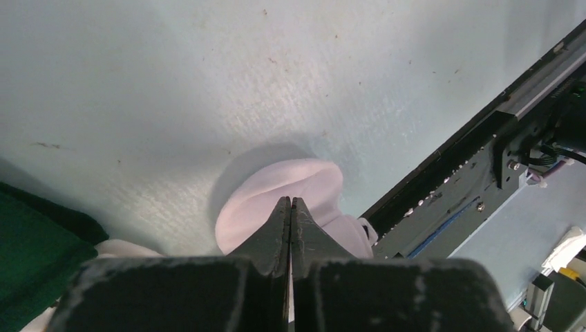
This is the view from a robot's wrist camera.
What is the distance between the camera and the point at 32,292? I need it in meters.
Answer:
About 0.117 meters from the camera.
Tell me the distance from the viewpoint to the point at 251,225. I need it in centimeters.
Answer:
Depth: 17.6 centimeters.
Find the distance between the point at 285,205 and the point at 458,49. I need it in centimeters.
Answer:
The distance is about 17.6 centimeters.
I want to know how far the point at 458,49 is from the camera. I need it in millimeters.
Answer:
About 209 millimeters from the camera.
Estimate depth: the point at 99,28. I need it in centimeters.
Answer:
Around 11.0 centimeters.
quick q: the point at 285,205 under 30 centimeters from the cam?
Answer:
yes
